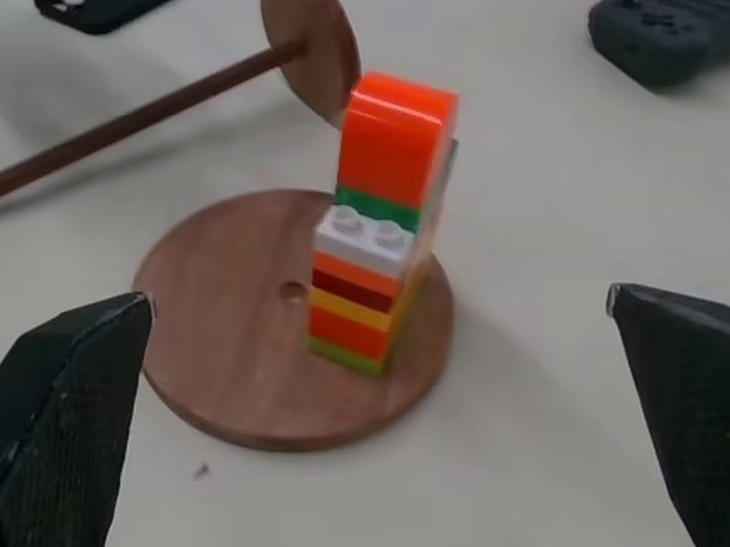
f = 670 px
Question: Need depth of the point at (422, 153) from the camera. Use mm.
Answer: 202mm

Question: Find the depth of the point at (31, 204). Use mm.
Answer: 320mm

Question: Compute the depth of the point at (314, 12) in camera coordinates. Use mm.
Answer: 345mm

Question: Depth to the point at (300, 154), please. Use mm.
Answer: 370mm

